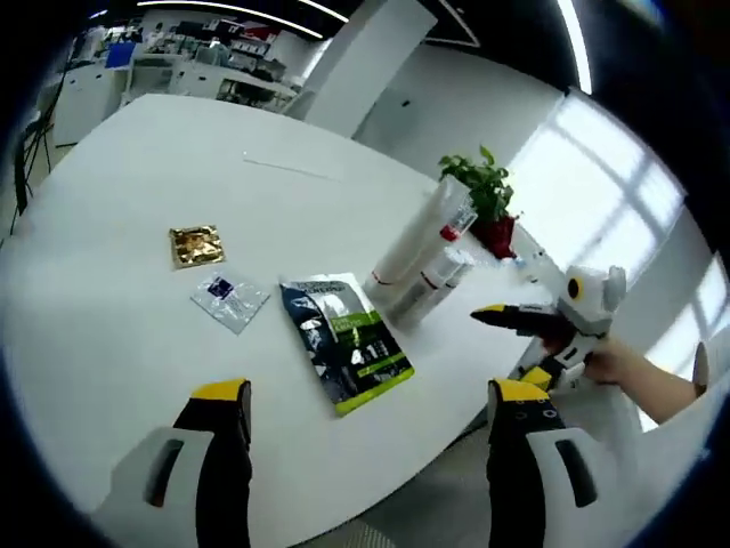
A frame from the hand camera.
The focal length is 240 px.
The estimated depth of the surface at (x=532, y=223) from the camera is 1969 millimetres.
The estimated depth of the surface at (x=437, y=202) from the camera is 241 millimetres.
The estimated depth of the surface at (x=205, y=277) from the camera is 210 millimetres.
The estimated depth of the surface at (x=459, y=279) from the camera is 295 millimetres.
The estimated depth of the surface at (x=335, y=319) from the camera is 268 millimetres.
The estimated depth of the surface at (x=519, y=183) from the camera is 2013 millimetres.
